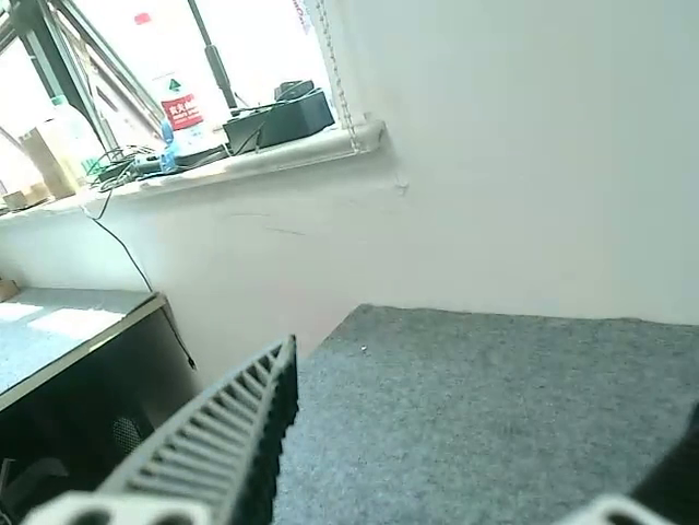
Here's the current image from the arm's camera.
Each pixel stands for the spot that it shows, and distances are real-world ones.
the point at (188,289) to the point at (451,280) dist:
65.2cm
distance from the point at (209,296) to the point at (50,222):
64.3cm
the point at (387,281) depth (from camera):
73.5cm
